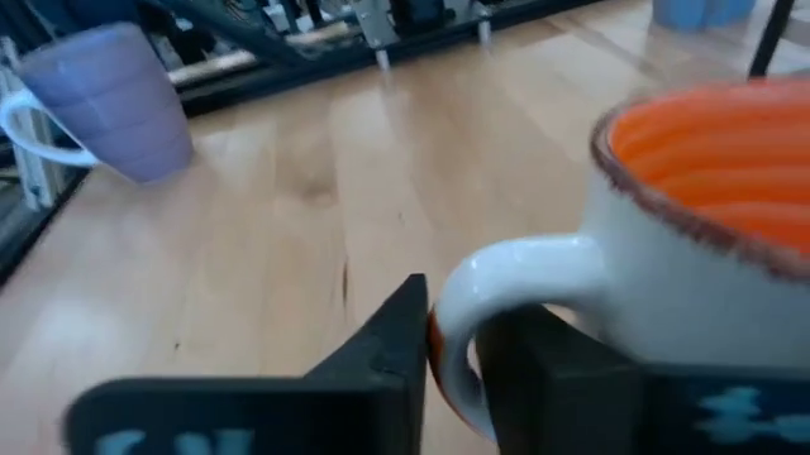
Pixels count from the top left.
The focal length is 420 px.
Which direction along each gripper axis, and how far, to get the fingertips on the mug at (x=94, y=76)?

left by 0.218 m, then up by 0.055 m, then forward by 0.195 m

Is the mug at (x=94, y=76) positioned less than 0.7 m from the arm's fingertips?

yep

